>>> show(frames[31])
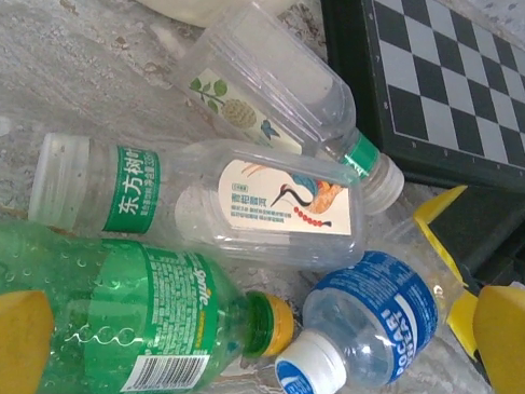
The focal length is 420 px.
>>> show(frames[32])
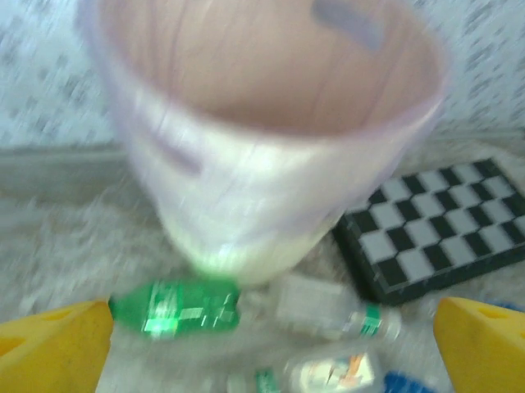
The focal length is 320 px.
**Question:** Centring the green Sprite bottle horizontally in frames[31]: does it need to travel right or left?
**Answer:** right

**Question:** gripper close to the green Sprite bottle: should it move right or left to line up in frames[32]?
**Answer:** left

